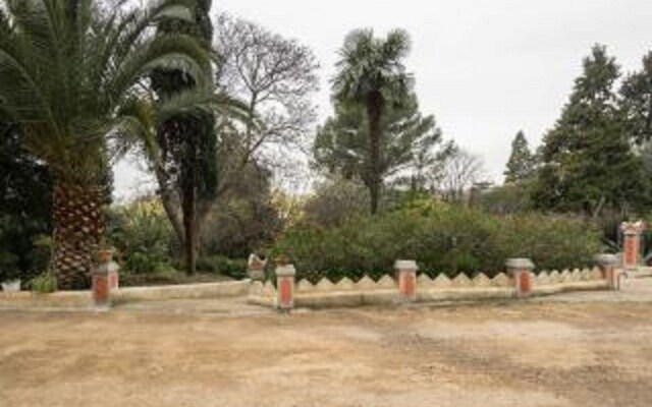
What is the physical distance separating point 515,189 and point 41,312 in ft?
133

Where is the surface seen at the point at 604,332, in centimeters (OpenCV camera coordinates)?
(423, 196, 1267)

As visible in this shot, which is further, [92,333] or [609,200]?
[609,200]

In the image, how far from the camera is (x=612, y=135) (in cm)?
3719

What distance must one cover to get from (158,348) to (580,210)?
97.1 feet

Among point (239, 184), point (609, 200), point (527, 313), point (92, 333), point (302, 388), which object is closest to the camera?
point (302, 388)

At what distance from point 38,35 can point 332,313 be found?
7.18 m

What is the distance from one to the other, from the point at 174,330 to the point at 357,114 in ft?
115

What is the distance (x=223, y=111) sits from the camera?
16.2 meters

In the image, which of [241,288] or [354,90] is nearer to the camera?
[241,288]

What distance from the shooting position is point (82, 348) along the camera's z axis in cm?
1111

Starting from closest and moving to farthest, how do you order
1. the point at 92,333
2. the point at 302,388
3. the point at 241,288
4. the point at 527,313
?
the point at 302,388
the point at 92,333
the point at 527,313
the point at 241,288

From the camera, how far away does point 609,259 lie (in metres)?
18.9

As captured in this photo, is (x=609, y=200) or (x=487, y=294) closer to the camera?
(x=487, y=294)

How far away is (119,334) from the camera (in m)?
12.2

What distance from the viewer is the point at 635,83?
50031 mm

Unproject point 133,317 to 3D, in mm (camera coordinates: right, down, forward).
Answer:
(-3166, 1890, 13766)

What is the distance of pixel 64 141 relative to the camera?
15.1m

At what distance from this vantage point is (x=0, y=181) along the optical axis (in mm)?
17859

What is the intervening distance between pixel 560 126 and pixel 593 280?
21.4m

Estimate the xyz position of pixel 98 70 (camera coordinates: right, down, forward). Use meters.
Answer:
(-4.20, -2.45, 15.41)

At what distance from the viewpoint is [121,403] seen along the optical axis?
827cm

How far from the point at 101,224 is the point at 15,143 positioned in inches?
126
